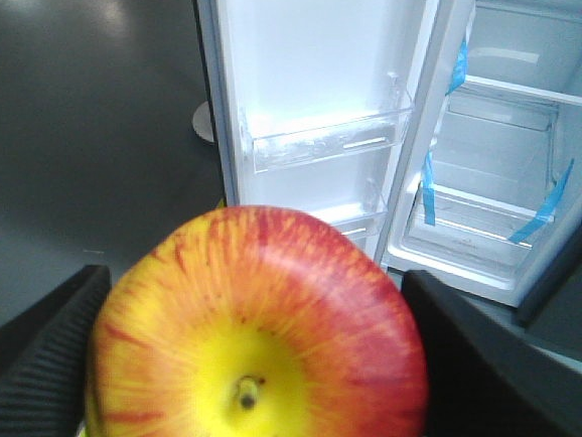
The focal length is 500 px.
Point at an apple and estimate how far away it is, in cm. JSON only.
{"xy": [256, 326], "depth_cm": 9.2}
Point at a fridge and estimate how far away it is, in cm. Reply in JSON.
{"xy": [395, 94], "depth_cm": 83.8}
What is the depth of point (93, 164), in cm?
180.5
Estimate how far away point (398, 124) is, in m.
0.864
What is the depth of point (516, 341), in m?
0.086
